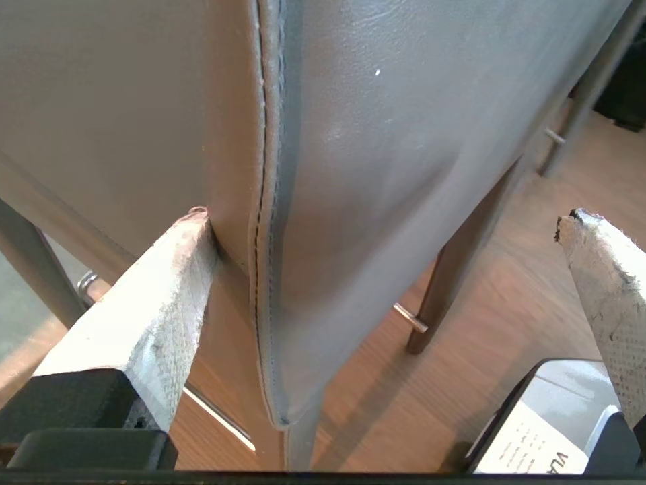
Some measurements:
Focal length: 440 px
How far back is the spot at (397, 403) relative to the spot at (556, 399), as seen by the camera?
Approximately 21.3 centimetres.
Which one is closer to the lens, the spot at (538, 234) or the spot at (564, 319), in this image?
The spot at (564, 319) is in front.
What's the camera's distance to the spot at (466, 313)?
Its depth is about 90.1 centimetres.
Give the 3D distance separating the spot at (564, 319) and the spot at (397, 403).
Somewhere around 43.1 centimetres.
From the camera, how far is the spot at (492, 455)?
Around 52.1 centimetres.
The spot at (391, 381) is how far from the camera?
The depth is 78.9 centimetres.
